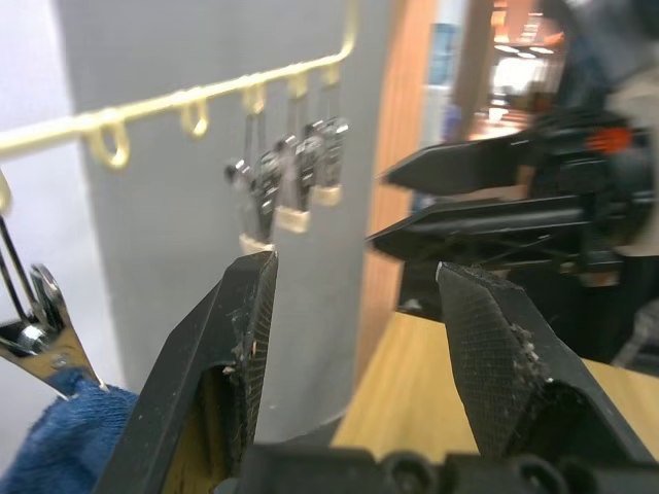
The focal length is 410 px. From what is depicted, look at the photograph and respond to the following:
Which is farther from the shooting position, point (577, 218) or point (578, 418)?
point (577, 218)

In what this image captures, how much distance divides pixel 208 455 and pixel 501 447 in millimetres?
49

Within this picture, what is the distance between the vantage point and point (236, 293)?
0.075m

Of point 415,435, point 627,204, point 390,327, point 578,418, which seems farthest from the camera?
point 390,327

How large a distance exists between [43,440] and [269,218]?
118 mm

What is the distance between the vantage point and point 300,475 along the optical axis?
0.146ft

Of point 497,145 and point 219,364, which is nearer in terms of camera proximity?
point 219,364

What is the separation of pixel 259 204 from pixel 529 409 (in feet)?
0.490

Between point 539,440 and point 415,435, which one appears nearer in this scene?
point 539,440

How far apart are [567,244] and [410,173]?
8.5 cm

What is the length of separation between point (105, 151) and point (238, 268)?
11.3 cm

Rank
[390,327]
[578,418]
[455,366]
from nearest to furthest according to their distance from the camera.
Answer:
1. [578,418]
2. [455,366]
3. [390,327]

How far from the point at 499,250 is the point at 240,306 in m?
0.097

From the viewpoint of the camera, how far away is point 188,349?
0.065 m

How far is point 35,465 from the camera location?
0.118 meters

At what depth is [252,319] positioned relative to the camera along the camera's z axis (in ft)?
0.227

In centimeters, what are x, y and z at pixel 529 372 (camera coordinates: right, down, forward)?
(3.1, 2.0, 6.2)

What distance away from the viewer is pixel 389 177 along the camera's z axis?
0.674 feet

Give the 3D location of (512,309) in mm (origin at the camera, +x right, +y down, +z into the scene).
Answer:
(33, 11, 73)

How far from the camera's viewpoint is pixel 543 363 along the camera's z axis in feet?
0.205

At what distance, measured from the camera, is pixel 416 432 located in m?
0.390

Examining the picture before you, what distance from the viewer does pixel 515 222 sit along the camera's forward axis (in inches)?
5.26

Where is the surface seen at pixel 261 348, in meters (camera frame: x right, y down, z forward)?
(-0.012, 0.019, 0.073)
